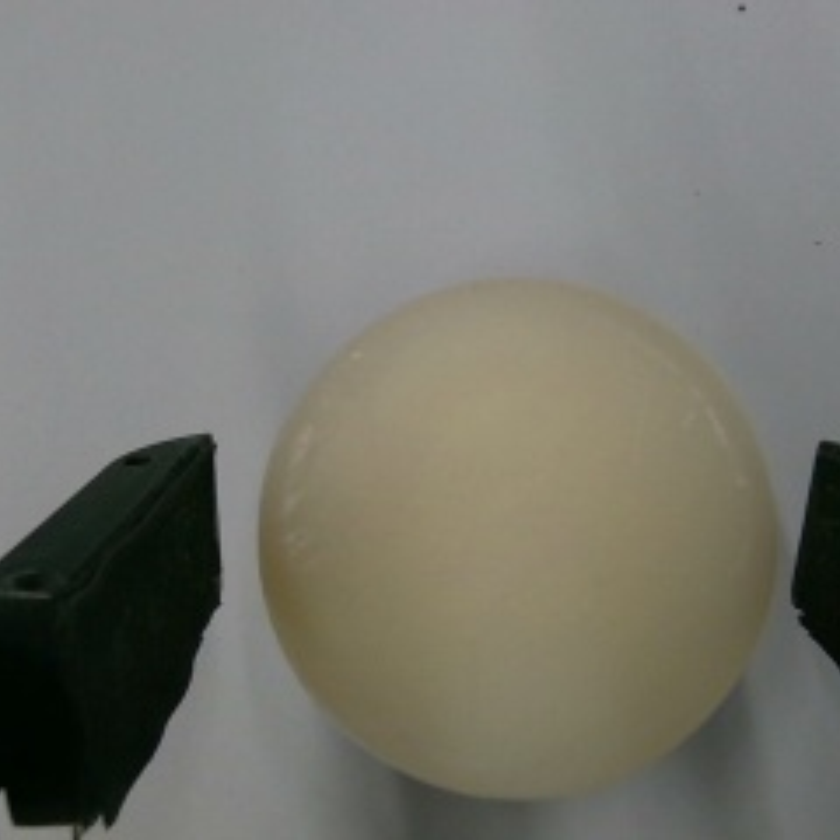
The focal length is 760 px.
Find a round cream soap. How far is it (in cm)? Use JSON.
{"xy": [519, 509], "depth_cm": 8.7}
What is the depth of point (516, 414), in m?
0.090
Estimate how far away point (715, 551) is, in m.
0.086
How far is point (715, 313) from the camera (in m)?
0.128
